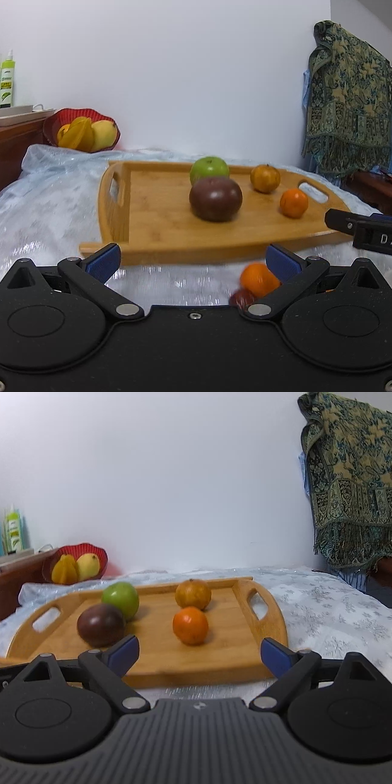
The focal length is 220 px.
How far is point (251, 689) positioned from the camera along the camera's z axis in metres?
0.193

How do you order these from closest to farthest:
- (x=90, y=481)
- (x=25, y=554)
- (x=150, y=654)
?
(x=150, y=654)
(x=25, y=554)
(x=90, y=481)

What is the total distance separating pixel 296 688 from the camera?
0.212ft

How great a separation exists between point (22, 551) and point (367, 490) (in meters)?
1.147

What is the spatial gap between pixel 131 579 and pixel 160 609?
0.304 metres

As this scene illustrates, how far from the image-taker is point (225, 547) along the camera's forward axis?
2.456 feet

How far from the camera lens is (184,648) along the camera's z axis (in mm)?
257

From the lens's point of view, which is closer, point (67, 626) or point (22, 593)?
point (67, 626)

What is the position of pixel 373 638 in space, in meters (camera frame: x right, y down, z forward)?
(0.239, 0.069, 0.229)

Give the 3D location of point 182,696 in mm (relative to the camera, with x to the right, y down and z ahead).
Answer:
(-13, 101, 192)

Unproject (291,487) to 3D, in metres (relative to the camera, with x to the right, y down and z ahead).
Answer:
(0.331, -0.347, 0.671)

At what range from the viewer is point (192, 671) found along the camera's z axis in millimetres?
190

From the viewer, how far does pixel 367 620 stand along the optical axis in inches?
10.72

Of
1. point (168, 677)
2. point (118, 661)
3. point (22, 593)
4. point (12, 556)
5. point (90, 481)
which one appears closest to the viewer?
point (118, 661)

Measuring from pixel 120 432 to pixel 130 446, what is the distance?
0.258ft

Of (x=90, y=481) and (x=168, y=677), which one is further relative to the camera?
(x=90, y=481)

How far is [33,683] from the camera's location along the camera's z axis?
0.185 ft

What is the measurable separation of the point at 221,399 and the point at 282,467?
1.091 ft

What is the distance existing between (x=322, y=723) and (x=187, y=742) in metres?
0.035

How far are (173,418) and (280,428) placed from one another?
0.378m

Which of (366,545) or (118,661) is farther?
(366,545)

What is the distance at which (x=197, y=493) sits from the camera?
696 millimetres

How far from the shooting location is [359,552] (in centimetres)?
57.0
